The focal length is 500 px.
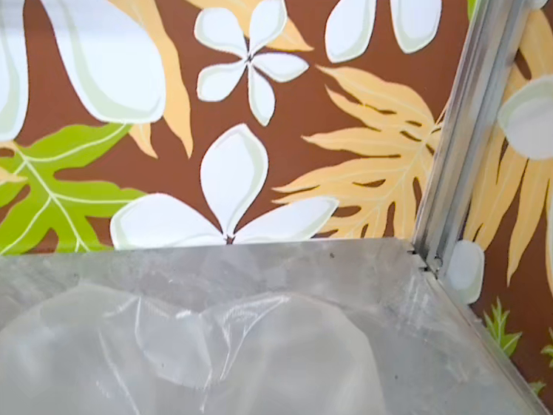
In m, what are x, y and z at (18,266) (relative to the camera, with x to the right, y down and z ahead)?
(-0.226, 0.050, 0.427)

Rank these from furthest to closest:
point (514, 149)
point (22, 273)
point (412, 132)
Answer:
point (412, 132) > point (514, 149) > point (22, 273)

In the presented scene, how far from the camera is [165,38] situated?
42.3 centimetres

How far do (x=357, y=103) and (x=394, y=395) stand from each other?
0.25 metres

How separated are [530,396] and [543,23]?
0.29 meters

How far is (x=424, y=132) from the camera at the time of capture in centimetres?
51.2

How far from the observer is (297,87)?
0.46 m

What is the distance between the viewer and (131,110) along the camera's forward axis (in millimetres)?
441

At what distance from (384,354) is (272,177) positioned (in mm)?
199

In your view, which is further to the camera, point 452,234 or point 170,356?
point 452,234

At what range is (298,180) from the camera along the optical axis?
1.655 ft

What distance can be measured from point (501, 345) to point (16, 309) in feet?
1.43

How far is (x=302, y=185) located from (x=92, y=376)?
29.7 centimetres

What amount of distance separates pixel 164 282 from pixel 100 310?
5.76 inches

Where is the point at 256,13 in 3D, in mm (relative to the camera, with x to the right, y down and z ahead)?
(-17, -143, 431)

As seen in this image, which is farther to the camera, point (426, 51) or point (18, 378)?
point (426, 51)

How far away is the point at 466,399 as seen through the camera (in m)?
0.35

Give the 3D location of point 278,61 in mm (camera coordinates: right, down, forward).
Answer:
(1, -113, 451)

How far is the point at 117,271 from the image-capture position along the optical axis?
0.43 m

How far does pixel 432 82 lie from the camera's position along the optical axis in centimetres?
49.0

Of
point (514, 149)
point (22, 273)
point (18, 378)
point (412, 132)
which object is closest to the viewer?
point (18, 378)

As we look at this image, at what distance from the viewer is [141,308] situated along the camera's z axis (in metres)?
0.28

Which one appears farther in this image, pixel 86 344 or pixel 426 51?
pixel 426 51
